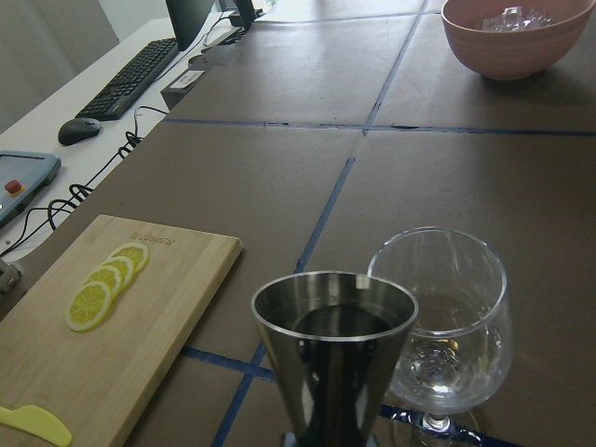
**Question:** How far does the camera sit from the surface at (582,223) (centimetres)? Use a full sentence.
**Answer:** The distance between the lens and the surface at (582,223) is 43.5 cm.

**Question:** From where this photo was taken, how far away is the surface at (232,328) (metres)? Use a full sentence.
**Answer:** Looking through the camera, the surface at (232,328) is about 0.448 m away.

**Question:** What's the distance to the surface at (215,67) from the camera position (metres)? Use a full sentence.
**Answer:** Seen from the camera, the surface at (215,67) lies at a depth of 0.925 m.

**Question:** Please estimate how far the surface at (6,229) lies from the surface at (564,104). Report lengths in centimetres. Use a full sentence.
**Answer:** The surface at (6,229) and the surface at (564,104) sit about 99.2 cm from each other.

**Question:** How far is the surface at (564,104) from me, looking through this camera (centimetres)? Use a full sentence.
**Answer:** Seen from the camera, the surface at (564,104) lies at a depth of 56.9 cm.

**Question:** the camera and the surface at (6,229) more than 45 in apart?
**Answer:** No

